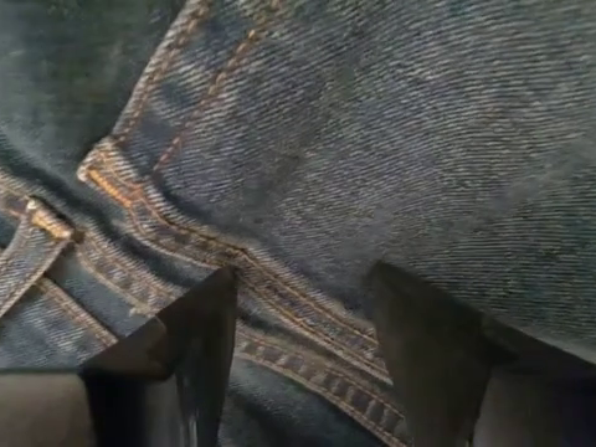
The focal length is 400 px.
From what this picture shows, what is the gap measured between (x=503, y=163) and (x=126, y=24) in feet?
0.291

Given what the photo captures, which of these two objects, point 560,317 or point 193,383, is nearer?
point 193,383

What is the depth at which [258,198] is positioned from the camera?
10.3 centimetres

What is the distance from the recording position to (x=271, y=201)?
0.103 meters

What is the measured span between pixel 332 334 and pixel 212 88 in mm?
73

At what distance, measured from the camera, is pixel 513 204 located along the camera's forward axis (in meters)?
0.093

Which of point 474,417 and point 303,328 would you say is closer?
point 474,417

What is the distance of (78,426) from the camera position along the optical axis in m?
0.034

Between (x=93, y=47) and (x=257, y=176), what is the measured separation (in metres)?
0.050

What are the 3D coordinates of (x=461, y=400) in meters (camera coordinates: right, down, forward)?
(0.027, 0.030, 0.070)

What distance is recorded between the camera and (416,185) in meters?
0.094

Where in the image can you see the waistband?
[116, 268]

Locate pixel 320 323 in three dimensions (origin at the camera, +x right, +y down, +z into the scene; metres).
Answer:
(0.006, 0.028, 0.114)

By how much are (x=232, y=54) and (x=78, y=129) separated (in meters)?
0.049

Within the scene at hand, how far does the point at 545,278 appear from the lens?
99 millimetres

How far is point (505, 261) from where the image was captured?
0.099 metres

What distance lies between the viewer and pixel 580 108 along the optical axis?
0.272 feet
